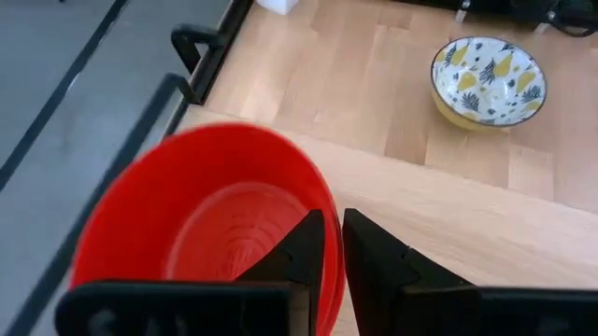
pixel <4, 229> camera range = 112 cm
pixel <300, 85> ↔ pixel <538, 245> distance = 31 cm
Euclidean distance pixel <206, 223> to pixel <476, 40> = 36 cm
pixel <538, 245> depth (from camera) = 18 cm
